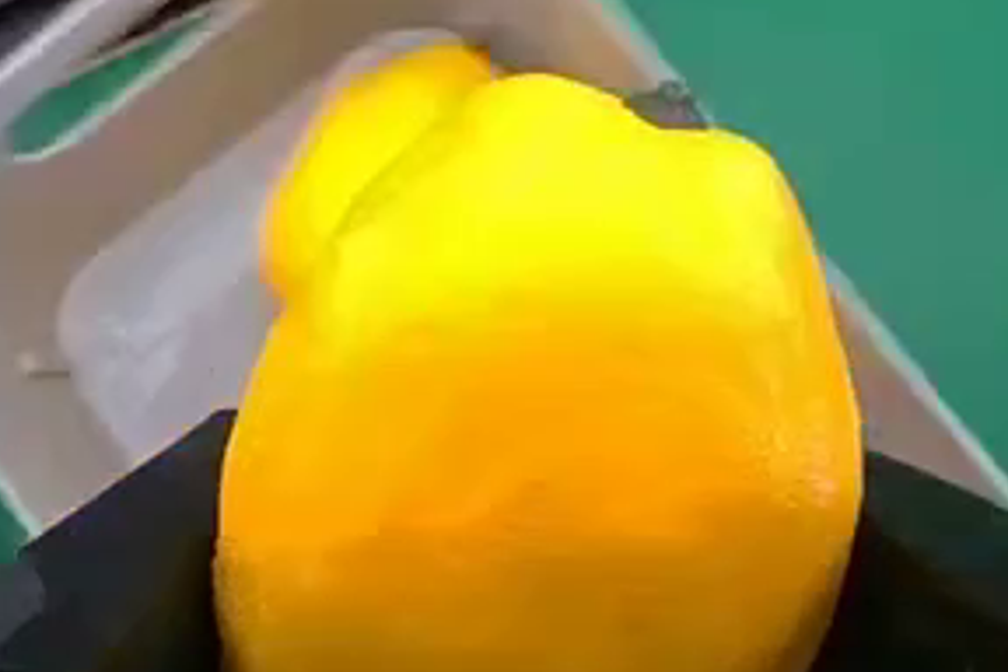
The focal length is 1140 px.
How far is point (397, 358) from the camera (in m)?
0.08
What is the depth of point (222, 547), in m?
0.08
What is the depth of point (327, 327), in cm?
7.8
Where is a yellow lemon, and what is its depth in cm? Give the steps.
Pixel: (544, 460)
Endpoints: (244, 410), (832, 606)
Size in the image = sqrt((832 - 244)^2 + (606 - 410)^2) = 620 px
Real size ≈ 4.4 cm
Depth = focal length * real size / size in the image = 1140 * 4.4 / 620 = 8.1 cm
